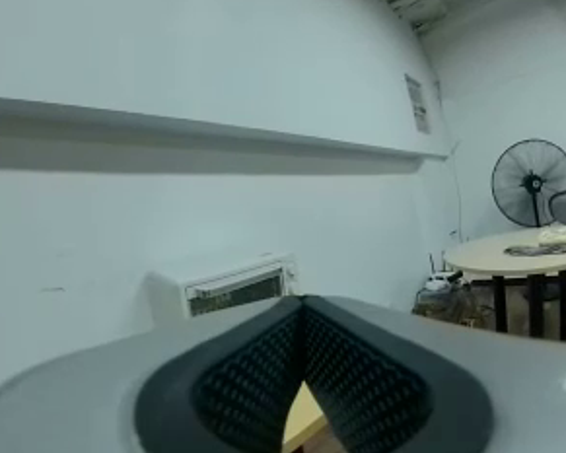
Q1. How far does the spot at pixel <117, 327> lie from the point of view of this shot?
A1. The spot at pixel <117, 327> sits about 887 mm away.

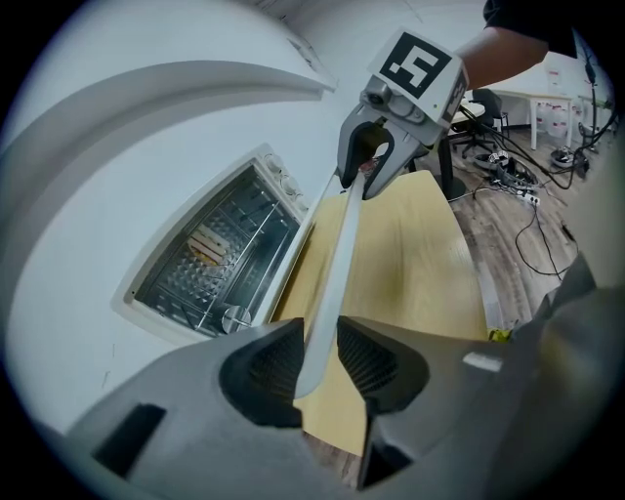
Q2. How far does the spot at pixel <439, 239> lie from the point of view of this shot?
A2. The spot at pixel <439, 239> sits about 217 mm away.

